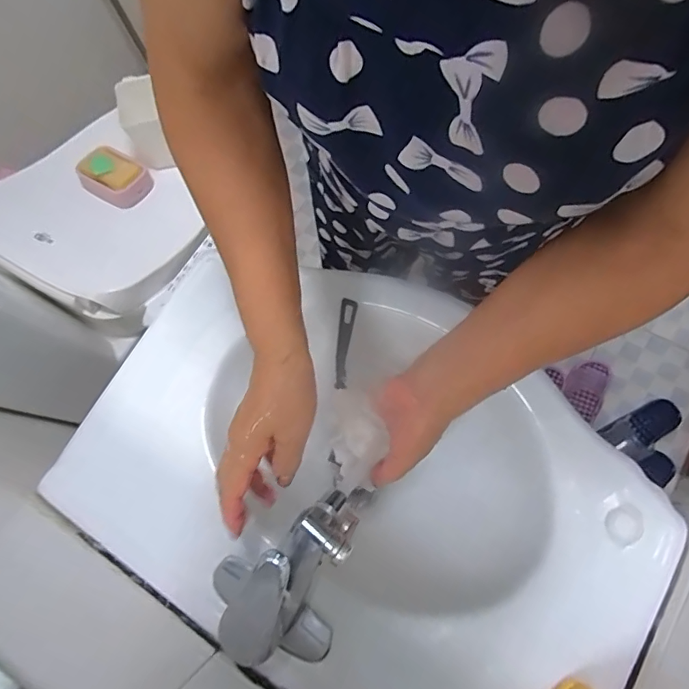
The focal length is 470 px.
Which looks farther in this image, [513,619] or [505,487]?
[505,487]

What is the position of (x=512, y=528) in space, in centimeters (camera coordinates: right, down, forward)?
(17.0, 18.5, 47.1)

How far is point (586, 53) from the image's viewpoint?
0.204m

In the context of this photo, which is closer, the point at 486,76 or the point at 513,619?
the point at 486,76

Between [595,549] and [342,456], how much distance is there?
25.8cm

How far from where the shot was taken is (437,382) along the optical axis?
39.9 centimetres

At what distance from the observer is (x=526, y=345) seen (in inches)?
13.29

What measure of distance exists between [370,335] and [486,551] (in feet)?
0.831

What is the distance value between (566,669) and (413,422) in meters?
0.258

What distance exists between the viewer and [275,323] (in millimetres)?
354

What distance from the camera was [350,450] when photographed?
0.491 metres

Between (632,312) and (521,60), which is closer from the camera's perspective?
(521,60)

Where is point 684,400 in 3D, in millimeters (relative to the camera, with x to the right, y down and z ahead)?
(846, 140, 1164)

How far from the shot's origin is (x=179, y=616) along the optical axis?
0.454m

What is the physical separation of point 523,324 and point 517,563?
259mm

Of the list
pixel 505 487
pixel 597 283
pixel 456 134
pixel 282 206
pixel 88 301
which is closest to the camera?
pixel 456 134

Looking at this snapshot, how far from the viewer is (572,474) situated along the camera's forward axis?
0.464 metres

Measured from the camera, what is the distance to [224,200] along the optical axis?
1.091ft

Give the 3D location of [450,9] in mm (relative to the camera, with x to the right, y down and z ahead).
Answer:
(51, -159, 223)

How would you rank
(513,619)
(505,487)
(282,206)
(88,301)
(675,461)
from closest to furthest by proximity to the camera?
1. (282,206)
2. (513,619)
3. (505,487)
4. (88,301)
5. (675,461)

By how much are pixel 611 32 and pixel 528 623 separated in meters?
0.458

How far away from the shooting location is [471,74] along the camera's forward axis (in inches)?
9.67

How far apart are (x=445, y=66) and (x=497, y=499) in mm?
406
